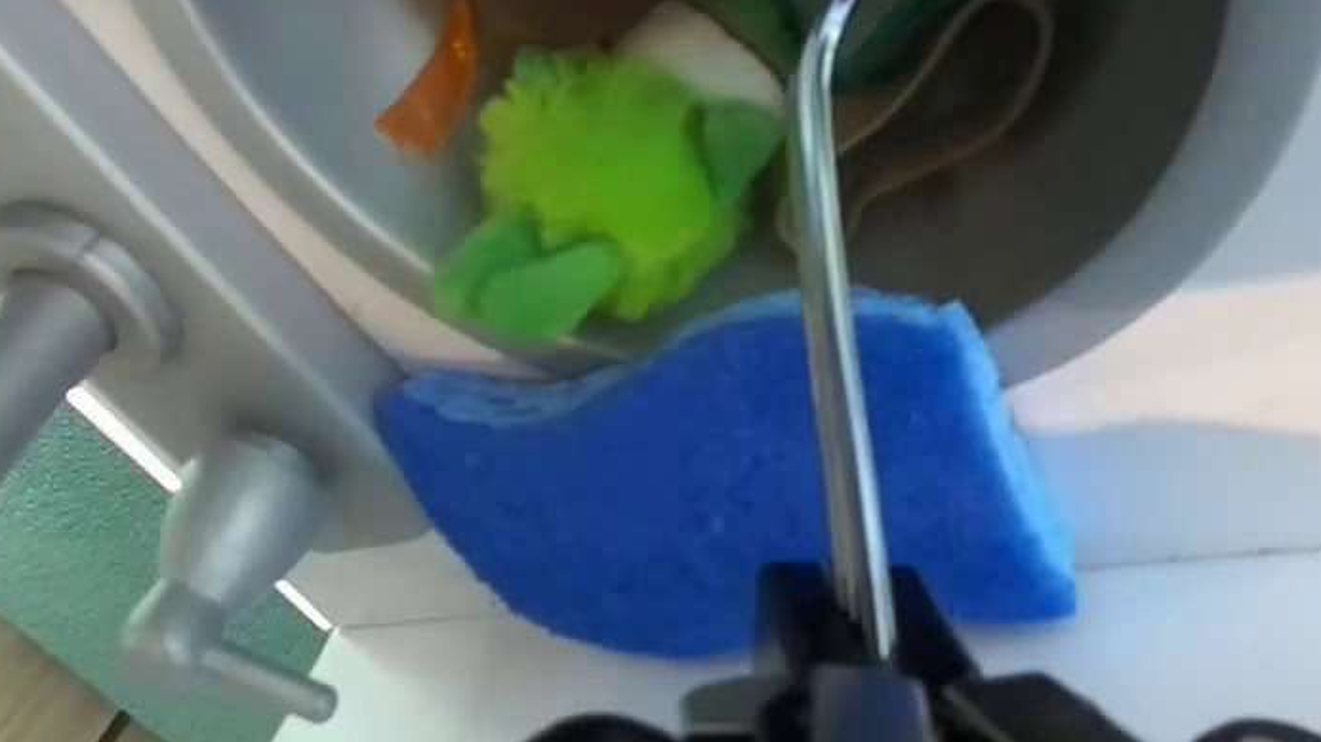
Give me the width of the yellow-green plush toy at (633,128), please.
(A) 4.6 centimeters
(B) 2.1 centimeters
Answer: A
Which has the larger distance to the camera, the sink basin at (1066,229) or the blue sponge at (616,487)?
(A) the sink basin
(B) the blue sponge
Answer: B
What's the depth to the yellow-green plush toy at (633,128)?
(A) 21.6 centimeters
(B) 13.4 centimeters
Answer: A
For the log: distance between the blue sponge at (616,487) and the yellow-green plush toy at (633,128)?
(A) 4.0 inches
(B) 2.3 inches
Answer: B
